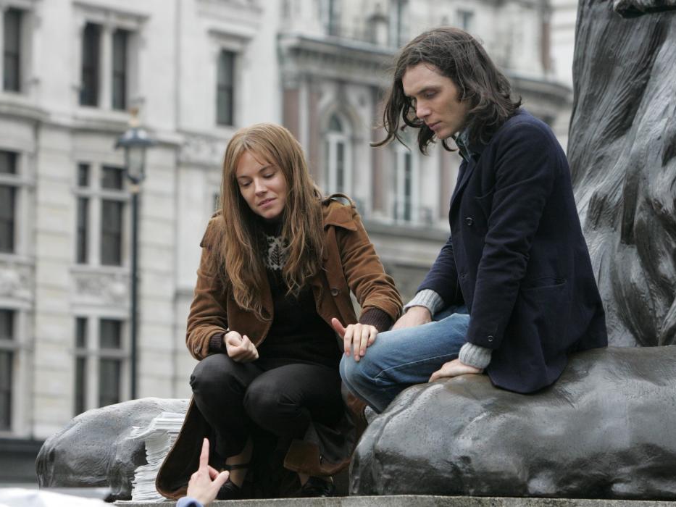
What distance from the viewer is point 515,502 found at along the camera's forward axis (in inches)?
347

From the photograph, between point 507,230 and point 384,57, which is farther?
point 384,57

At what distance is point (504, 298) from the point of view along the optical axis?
951 centimetres

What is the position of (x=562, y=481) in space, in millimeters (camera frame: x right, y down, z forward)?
(607, 615, 9099)

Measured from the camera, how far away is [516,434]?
9.11m

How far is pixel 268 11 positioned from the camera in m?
75.0

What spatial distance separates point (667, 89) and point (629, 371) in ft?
6.78

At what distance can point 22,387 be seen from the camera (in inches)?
2521

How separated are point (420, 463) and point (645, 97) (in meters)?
3.05

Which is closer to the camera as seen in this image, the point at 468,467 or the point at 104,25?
the point at 468,467

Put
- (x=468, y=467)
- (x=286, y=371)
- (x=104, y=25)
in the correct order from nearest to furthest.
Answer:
1. (x=468, y=467)
2. (x=286, y=371)
3. (x=104, y=25)

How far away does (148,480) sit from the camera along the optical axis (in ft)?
38.7

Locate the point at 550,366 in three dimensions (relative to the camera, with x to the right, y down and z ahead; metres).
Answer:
(0.60, 0.32, 9.56)

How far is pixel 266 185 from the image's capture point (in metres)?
10.9

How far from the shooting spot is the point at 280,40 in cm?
7570

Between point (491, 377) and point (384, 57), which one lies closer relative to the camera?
point (491, 377)

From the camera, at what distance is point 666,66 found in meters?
11.6

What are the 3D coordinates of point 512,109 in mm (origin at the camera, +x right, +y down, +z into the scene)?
(516, -425, 9951)

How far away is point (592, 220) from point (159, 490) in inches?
76.1

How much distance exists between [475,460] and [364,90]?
7002 centimetres

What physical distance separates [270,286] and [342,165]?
67.5 m

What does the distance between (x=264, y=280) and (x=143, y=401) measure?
2.36 meters

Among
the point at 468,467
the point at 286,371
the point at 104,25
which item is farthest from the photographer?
the point at 104,25
